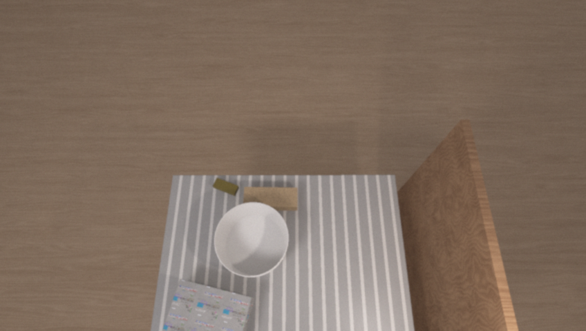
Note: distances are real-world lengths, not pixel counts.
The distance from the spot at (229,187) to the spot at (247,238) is 17 centimetres.
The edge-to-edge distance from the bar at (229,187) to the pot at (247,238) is 7 centimetres.
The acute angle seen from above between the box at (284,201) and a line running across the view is 1 deg.
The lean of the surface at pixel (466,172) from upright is 0 deg.
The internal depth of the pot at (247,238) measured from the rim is 10 centimetres.
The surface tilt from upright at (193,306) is 90 deg.
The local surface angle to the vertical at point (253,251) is 90 deg.
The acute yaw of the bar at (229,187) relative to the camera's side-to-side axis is 21 deg.
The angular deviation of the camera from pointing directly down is 23 deg.
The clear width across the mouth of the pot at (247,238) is 20 centimetres.
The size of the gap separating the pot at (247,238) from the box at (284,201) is 1 centimetre.
